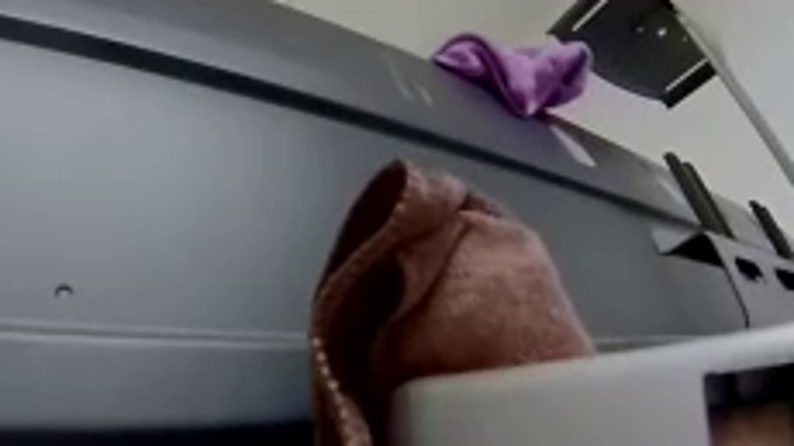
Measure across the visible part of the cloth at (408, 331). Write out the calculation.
Physical span ≈ 7.2 cm
Opposite edges: (314, 419), (525, 225)
Span in the image = √((525 − 314)² + (419 − 225)²) = 287 px
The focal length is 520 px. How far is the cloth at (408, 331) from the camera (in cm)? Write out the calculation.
Depth = focal length × physical span / span in the image = 520 × 7.2 / 287 = 13.0 cm
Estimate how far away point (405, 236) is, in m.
0.120
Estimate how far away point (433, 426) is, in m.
0.105
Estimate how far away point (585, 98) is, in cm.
147.0
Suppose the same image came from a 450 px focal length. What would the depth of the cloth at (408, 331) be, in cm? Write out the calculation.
Depth = focal length × physical span / span in the image = 450 × 7.2 / 287 = 11.3 cm
